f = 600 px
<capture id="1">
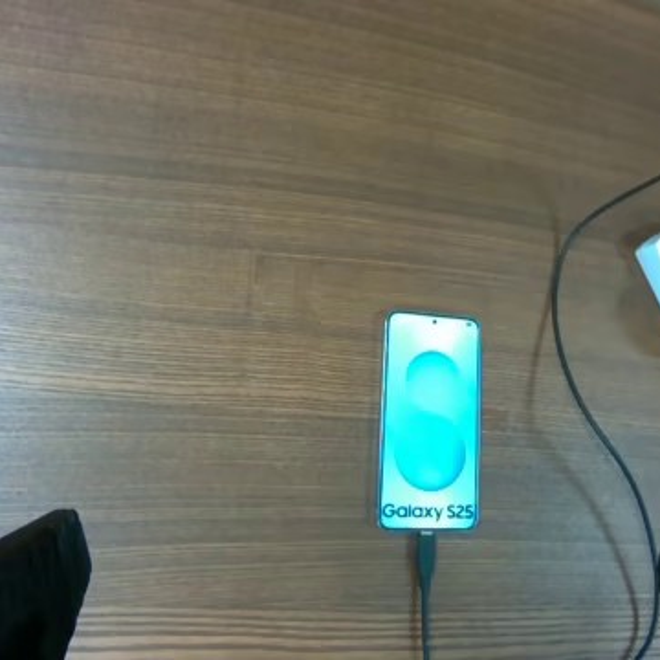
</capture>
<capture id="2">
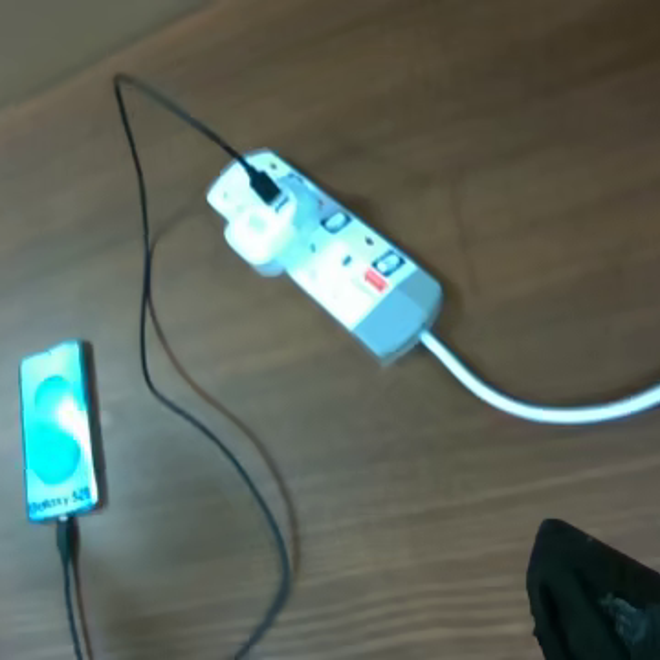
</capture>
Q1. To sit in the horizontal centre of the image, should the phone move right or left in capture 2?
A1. right

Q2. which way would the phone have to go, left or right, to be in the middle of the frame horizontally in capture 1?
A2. left

